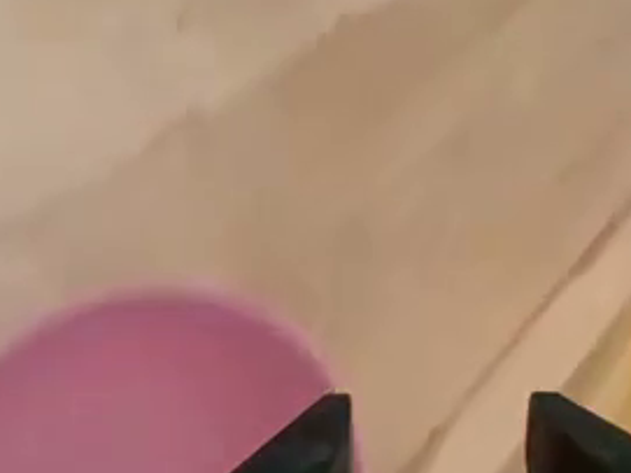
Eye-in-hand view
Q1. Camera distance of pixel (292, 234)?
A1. From the lens, pixel (292, 234) is about 35.3 cm away.

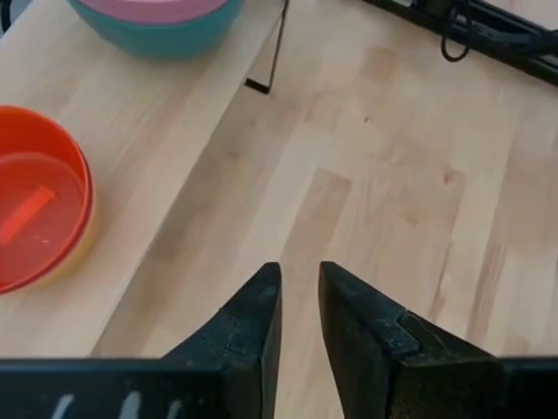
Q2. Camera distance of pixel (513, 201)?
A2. From the lens, pixel (513, 201) is about 50.6 cm away.

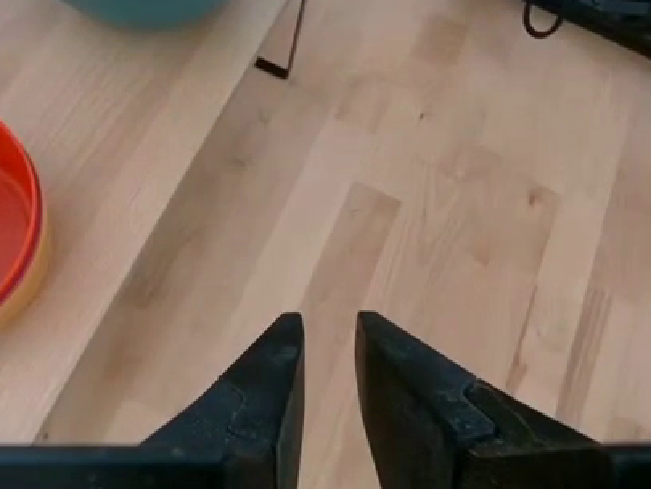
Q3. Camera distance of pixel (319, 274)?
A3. From the lens, pixel (319, 274) is about 44.8 cm away.

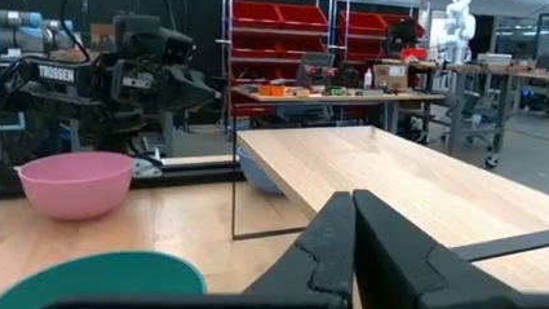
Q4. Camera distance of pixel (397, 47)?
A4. From the lens, pixel (397, 47) is about 477.0 cm away.

